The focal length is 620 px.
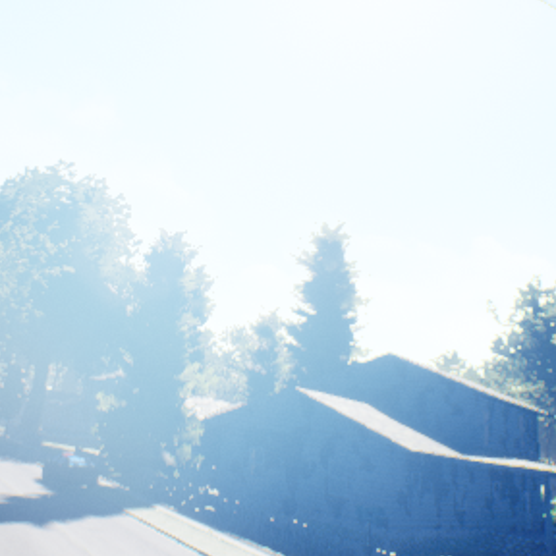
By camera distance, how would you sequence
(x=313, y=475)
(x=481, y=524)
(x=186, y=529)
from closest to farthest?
(x=186, y=529), (x=313, y=475), (x=481, y=524)

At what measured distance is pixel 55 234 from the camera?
6467 cm

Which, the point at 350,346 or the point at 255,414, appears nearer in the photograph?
the point at 255,414

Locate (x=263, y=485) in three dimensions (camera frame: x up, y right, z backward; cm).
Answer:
(-1047, -114, -3475)

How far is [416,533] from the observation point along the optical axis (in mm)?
32650

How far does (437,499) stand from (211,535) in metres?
13.2

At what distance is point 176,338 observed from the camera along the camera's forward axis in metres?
38.8

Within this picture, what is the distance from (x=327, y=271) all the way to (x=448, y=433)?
27.9 m

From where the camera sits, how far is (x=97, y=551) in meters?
20.3

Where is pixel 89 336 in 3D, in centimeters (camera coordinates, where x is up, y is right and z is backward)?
(-623, -2136, -6841)

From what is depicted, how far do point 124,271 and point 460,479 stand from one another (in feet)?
154

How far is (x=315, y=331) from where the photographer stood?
64.3 m

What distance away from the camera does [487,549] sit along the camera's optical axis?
128 ft

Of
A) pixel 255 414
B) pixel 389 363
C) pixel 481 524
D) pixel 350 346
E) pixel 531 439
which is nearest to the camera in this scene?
pixel 255 414

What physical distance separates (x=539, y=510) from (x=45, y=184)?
5293 cm

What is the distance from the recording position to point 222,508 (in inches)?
1158

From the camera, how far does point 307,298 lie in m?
65.4

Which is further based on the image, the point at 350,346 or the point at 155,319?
the point at 350,346

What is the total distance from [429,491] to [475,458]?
9.18 ft

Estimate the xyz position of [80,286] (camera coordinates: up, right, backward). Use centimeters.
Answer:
(-67, -2073, -6244)

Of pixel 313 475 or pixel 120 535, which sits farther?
pixel 313 475

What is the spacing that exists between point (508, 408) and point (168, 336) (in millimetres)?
22054

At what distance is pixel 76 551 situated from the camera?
64.9 ft
